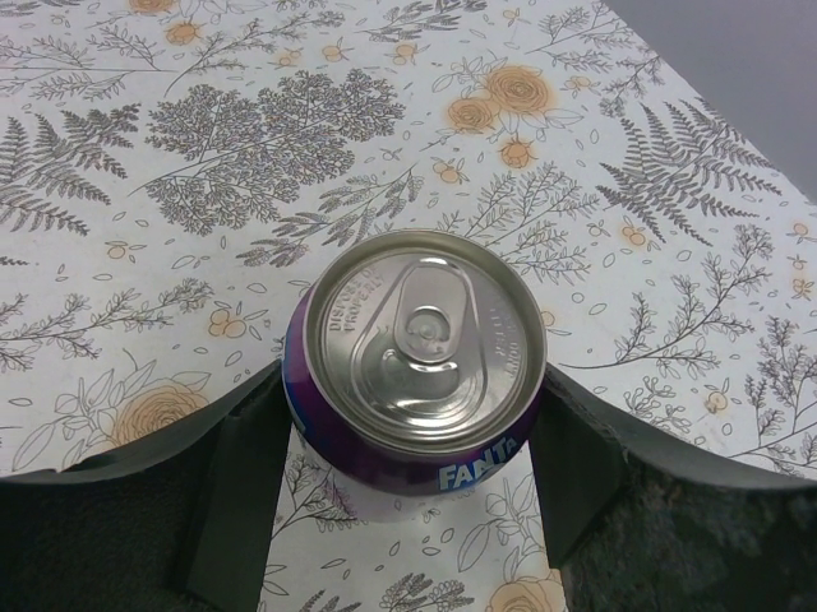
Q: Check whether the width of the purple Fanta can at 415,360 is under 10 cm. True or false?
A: True
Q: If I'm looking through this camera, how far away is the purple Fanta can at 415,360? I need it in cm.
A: 11.3
